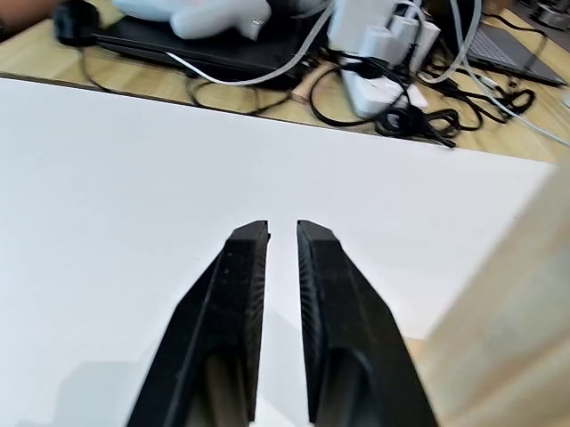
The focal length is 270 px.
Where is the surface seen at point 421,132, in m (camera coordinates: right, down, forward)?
(0.172, -0.113, 0.340)

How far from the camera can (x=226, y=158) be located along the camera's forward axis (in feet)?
0.90

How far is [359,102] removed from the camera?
0.37 meters

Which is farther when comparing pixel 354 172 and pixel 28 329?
pixel 354 172

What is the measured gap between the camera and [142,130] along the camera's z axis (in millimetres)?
281

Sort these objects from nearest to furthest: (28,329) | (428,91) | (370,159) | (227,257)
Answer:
(227,257) → (28,329) → (370,159) → (428,91)

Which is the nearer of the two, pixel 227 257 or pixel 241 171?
pixel 227 257

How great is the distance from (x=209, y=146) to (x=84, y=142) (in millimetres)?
116

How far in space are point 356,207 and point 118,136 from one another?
0.25m

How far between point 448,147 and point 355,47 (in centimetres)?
19.7

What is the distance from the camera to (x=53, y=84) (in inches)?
12.87

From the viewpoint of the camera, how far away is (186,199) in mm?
234

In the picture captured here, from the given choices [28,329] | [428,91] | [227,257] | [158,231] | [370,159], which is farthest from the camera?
[428,91]

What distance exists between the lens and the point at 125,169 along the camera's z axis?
244 millimetres

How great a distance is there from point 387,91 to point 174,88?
0.28 metres

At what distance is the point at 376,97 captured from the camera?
359 mm

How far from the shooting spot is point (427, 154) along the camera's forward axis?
12.95 inches

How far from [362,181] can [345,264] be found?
23.0cm

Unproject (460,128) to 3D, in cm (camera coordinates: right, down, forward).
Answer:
(24.2, -12.9, 37.2)

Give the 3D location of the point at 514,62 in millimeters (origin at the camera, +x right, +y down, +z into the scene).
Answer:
(516, -358, 599)

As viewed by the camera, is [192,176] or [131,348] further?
[192,176]

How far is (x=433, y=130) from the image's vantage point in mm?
337

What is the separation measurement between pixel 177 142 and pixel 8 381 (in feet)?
0.72
